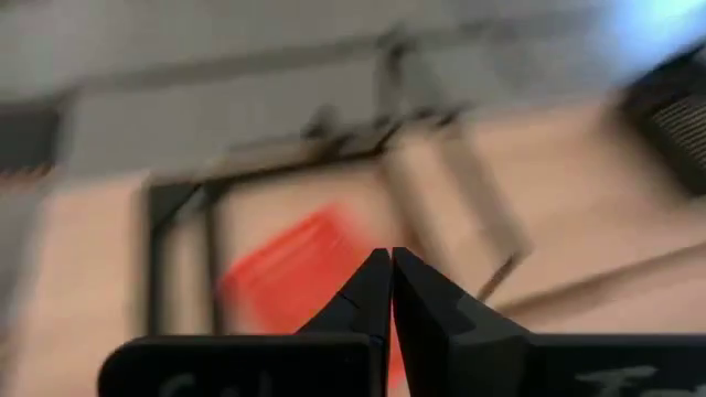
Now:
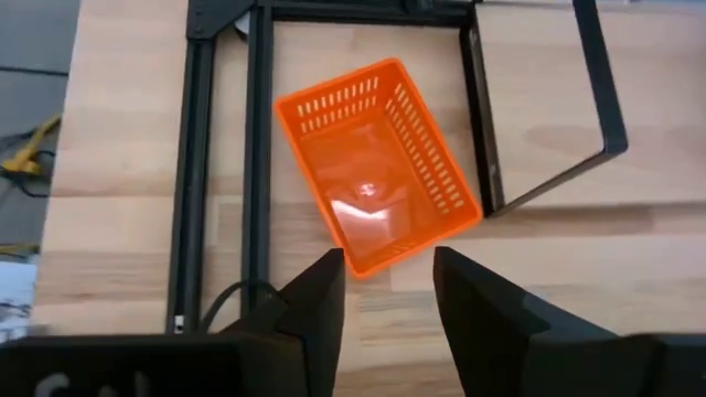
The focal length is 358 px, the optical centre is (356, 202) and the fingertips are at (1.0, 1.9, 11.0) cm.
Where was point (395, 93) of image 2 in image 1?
[336, 236]
